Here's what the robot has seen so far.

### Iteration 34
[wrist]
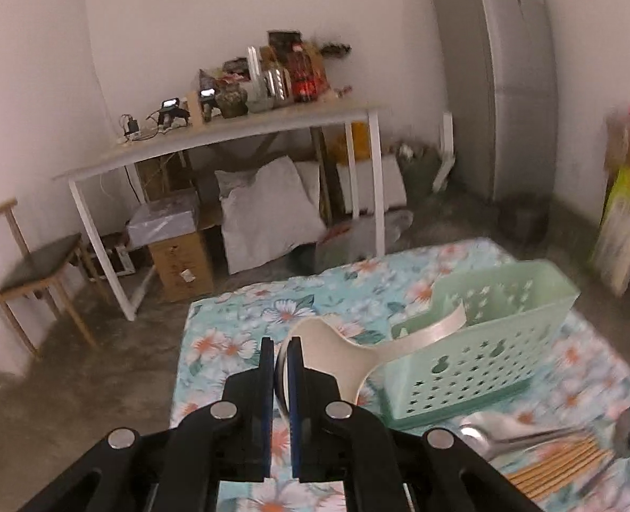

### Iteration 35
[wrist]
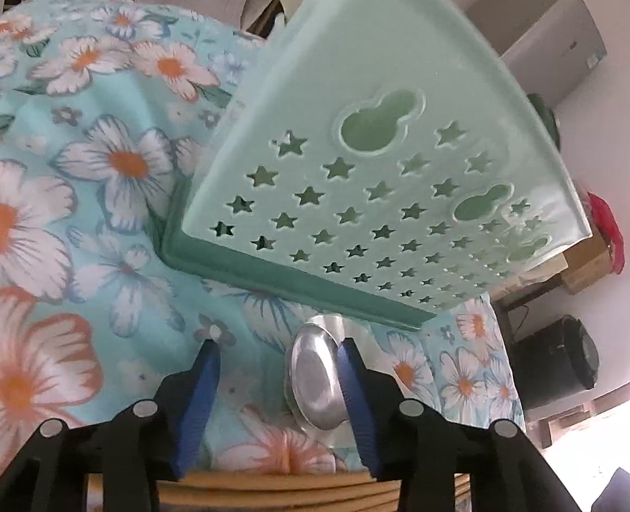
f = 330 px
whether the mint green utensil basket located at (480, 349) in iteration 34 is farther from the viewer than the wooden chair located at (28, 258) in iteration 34 no
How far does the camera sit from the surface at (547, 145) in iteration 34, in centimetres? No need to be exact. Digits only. 170
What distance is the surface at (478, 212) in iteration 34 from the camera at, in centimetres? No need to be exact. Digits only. 186
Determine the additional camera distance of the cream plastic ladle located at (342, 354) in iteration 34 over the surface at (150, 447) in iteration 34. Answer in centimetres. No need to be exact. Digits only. 9
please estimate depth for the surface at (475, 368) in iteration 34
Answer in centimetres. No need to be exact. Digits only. 26
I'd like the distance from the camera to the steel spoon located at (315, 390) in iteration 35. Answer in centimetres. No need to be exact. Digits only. 14
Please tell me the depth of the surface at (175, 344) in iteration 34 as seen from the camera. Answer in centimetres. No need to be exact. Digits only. 115
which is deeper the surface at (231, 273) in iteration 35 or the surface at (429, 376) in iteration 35 surface at (429, 376) in iteration 35
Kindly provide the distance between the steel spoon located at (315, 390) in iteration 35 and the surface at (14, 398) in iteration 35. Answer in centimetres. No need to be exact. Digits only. 12
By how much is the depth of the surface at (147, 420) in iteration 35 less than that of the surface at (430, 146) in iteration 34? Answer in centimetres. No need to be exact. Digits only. 204
